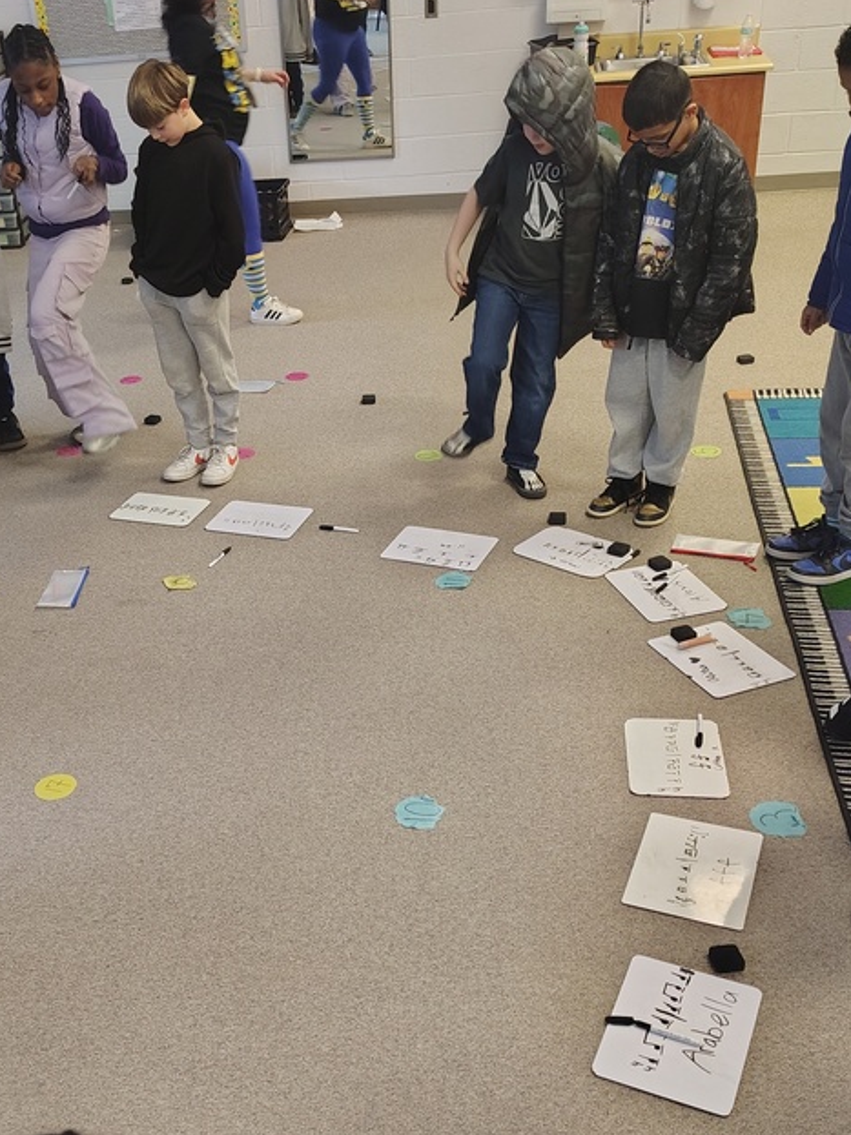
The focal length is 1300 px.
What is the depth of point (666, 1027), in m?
2.372
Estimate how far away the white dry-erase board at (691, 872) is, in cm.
267.1
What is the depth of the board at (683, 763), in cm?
304.8
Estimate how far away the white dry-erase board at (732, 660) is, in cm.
332.0
